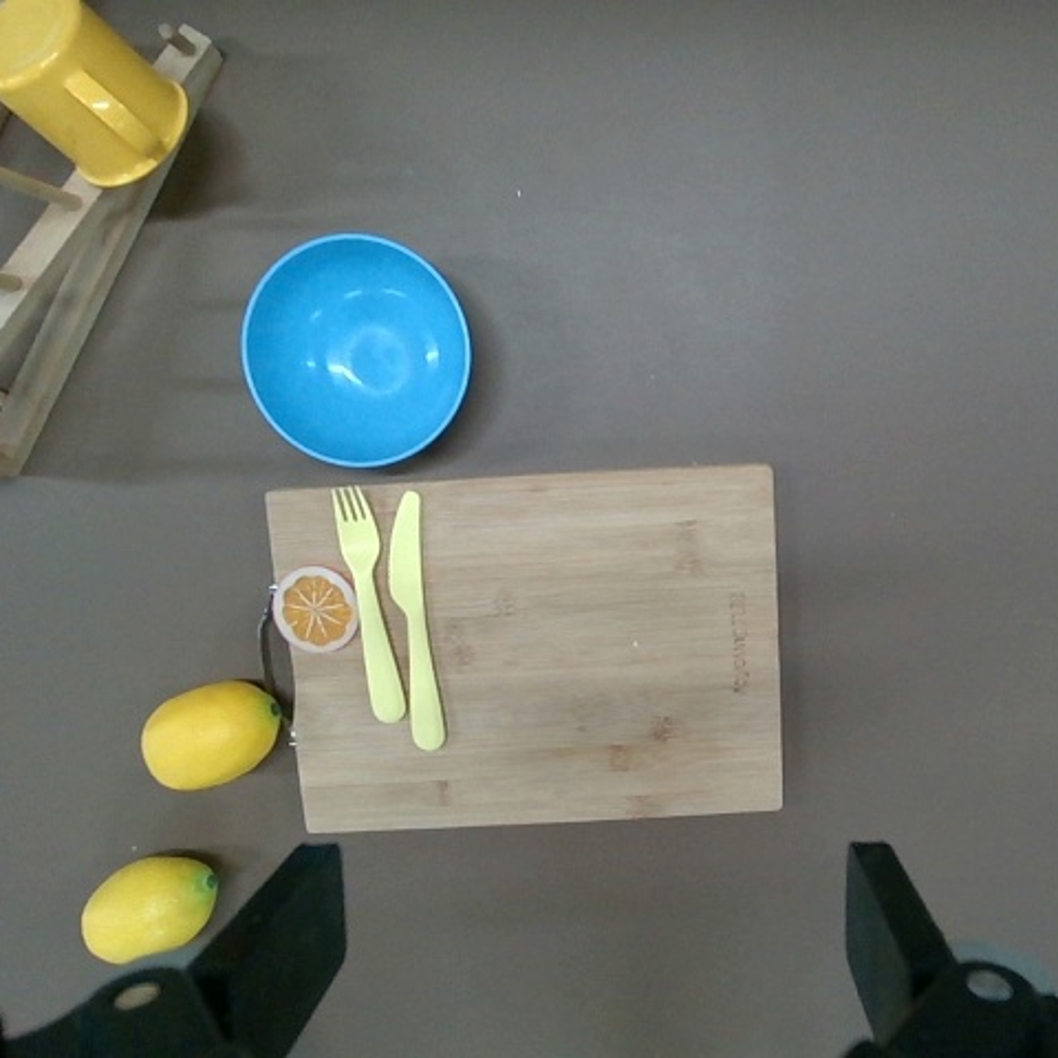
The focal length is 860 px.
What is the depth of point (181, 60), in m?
0.498
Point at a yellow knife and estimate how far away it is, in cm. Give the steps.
Position in the image: (406, 545)
Opposite edges: (400, 500), (427, 750)
Span in the image = √((427 - 400)² + (750 - 500)²) = 251 px
Actual span ≈ 16.9 cm
Depth = focal length · actual span / span in the image = 860 · 16.9 / 251 = 57.9 cm
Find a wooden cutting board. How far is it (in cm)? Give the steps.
Position in the image: (602, 605)
Opposite edges: (294, 660), (776, 638)
Span in the image = √((776 - 294)² + (660 - 638)²) = 483 px
Actual span ≈ 32.1 cm
Depth = focal length · actual span / span in the image = 860 · 32.1 / 483 = 57.2 cm
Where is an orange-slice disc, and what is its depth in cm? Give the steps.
Position in the image: (314, 611)
Opposite edges: (316, 567), (316, 651)
Span in the image = 651 - 567 = 84 px
Actual span ≈ 5.6 cm
Depth = focal length · actual span / span in the image = 860 · 5.6 / 84 = 57.3 cm
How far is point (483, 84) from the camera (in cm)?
52.8
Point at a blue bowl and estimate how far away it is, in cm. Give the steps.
Position in the image: (358, 351)
Opposite edges: (357, 234), (357, 466)
Span in the image = 466 - 234 = 232 px
Actual span ≈ 13.4 cm
Depth = focal length · actual span / span in the image = 860 · 13.4 / 232 = 49.7 cm
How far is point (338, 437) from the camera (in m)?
0.521
